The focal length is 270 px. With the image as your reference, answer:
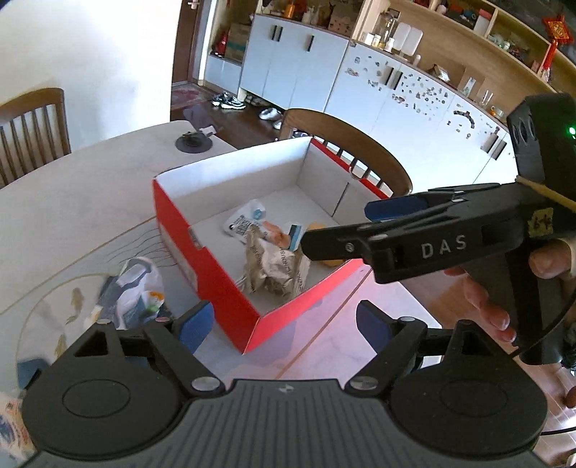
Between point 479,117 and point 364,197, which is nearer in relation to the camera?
point 364,197

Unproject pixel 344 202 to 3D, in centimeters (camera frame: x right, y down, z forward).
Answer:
(9.3, -6.2, 43.4)

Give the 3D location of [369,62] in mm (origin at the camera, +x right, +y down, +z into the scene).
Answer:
(557, -1221, 1499)

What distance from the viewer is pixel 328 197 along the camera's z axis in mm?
456

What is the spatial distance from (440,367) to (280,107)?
247.8 centimetres

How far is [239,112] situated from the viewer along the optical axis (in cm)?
232.6

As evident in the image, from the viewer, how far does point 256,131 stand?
213.7 centimetres

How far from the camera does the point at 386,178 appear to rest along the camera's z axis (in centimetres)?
68.1

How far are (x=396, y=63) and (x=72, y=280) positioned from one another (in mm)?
1931

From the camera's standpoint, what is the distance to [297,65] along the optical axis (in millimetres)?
1844

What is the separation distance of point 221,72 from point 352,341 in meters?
2.893

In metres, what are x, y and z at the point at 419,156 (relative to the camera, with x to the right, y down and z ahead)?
(0.896, -0.567, 1.616)

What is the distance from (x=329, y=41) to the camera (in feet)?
5.182

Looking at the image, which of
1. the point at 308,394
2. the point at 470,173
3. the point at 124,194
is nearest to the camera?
the point at 308,394

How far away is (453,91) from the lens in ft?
4.121

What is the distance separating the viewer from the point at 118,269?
30.5cm

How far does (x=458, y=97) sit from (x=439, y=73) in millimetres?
256

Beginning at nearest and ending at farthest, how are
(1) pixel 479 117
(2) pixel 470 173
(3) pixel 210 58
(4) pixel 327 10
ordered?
1. (1) pixel 479 117
2. (2) pixel 470 173
3. (4) pixel 327 10
4. (3) pixel 210 58

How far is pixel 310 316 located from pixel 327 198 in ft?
0.695

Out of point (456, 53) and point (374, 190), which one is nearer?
point (374, 190)

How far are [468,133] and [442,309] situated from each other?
110.7 cm

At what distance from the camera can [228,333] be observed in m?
0.286
